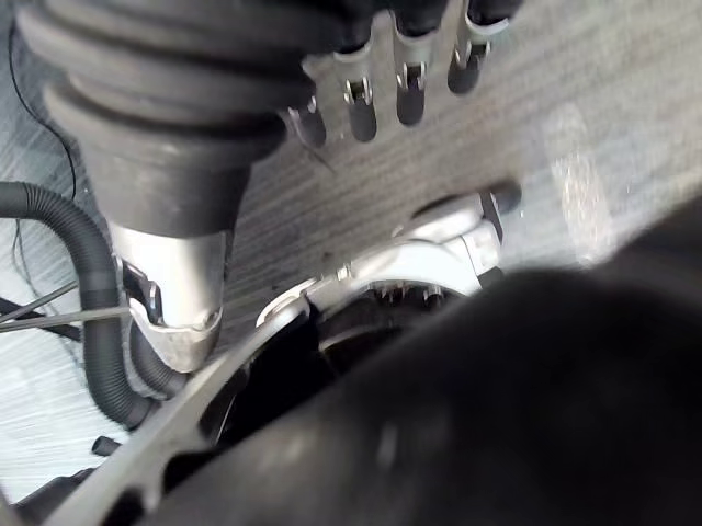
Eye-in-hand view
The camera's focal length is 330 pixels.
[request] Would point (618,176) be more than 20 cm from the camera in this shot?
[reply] yes
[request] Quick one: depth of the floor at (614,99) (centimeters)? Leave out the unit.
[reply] 47.6
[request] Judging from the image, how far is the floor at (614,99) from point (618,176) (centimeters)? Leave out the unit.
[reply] 11.2
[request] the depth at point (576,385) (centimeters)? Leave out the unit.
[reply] 6.6
